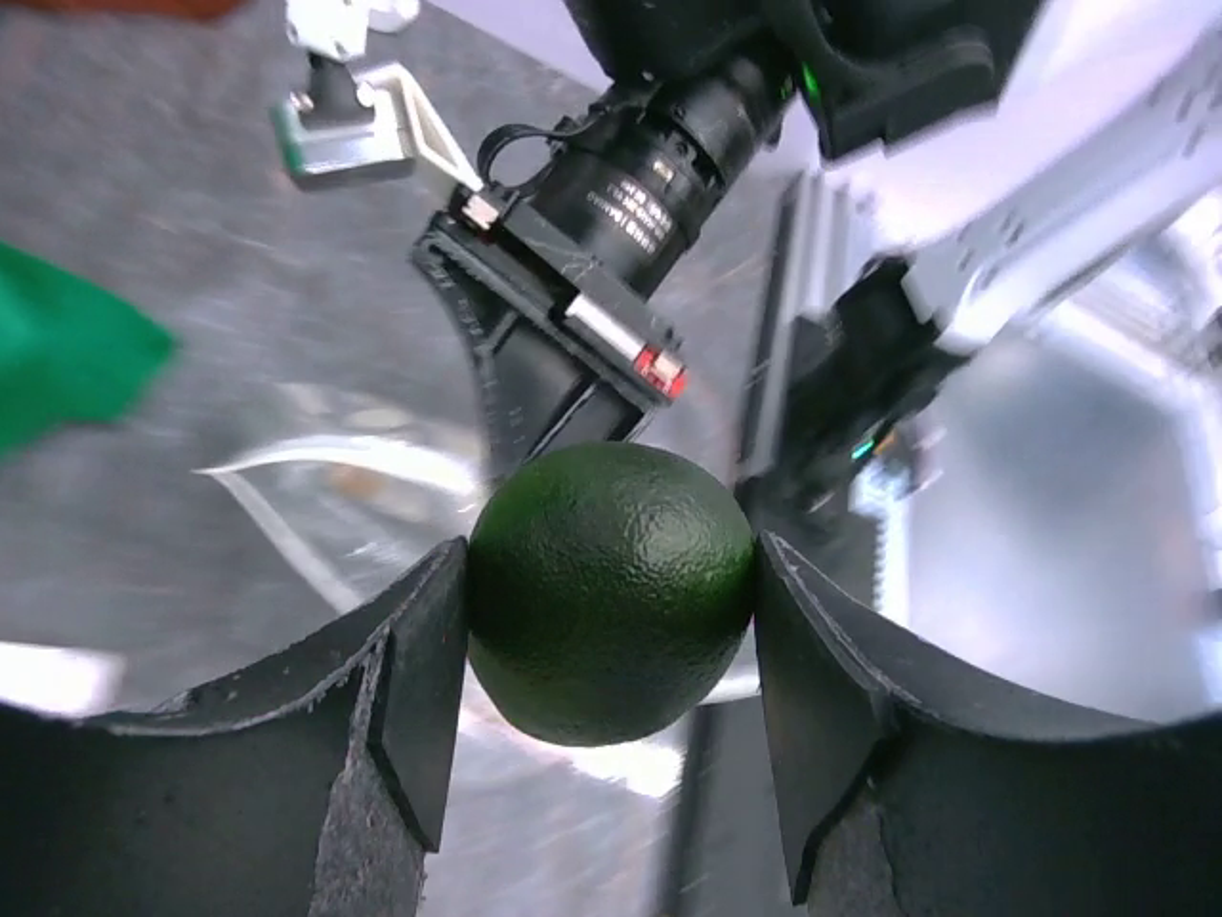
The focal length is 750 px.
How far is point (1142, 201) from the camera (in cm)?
38.1
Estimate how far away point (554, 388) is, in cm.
27.2
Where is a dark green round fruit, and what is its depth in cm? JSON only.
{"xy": [608, 583], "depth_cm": 12.5}
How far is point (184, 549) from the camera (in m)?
0.385
